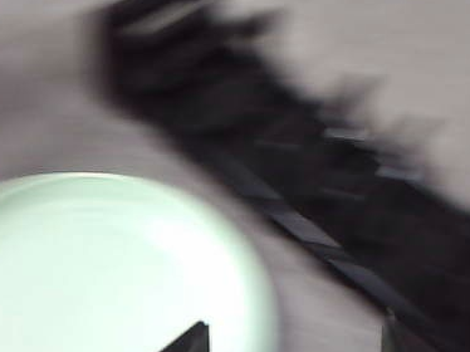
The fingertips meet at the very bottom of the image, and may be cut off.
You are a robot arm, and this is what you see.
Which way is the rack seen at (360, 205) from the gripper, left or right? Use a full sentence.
To reach the rack seen at (360, 205), the hand has to go right.
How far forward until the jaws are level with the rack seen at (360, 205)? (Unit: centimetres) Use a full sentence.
In the pointing direction, the distance still to close between the jaws and the rack seen at (360, 205) is 27.9cm.
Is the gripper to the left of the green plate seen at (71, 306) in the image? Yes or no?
no
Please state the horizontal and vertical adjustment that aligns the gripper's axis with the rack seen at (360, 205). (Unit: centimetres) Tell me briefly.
It's 4.8cm right and 7.9cm down.
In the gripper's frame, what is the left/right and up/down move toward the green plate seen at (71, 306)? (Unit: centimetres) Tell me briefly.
Move the gripper 13.6cm left and 11.2cm down.
